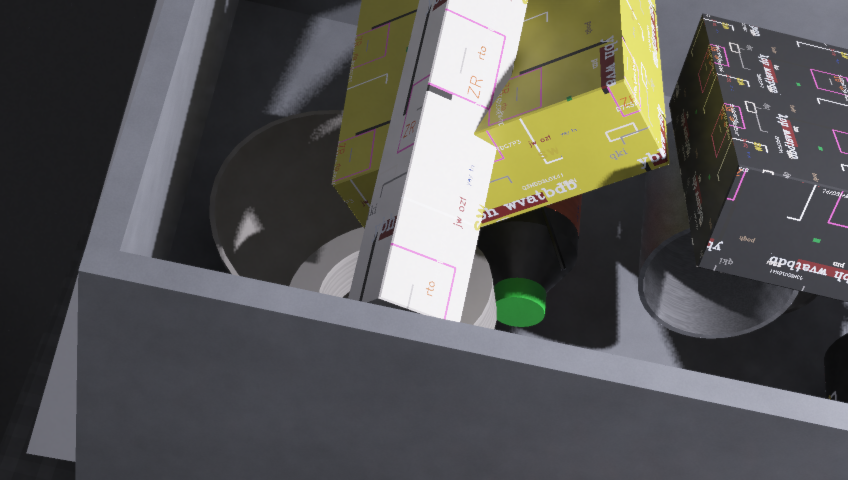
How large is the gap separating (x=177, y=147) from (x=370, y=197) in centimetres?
11.0

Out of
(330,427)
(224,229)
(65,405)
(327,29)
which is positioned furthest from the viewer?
(327,29)

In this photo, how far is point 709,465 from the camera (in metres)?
0.66

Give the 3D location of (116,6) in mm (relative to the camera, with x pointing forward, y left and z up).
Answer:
(1948, 414, 314)

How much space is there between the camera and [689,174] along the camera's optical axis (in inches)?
30.13

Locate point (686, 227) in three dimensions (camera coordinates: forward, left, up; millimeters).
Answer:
(771, -140, 7)

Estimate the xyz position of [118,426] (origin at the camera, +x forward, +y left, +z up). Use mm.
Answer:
(694, 146, -89)

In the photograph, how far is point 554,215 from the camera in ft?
2.67

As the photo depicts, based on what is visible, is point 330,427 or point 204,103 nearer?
point 330,427

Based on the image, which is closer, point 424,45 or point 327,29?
point 424,45

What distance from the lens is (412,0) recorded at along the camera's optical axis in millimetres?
825

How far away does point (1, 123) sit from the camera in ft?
5.90

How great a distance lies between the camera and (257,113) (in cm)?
94.1

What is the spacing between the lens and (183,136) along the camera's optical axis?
0.79 metres

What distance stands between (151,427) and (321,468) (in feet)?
0.28

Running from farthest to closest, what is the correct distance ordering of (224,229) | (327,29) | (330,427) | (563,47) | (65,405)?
(327,29), (224,229), (65,405), (563,47), (330,427)

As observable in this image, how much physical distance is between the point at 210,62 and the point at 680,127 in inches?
11.00

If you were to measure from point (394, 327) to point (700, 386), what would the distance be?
0.13 meters

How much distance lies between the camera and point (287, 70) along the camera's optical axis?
0.97m

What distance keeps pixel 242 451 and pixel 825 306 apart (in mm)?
429

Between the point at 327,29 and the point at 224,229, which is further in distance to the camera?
the point at 327,29

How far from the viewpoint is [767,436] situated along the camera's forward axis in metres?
0.63

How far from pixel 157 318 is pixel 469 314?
0.640ft
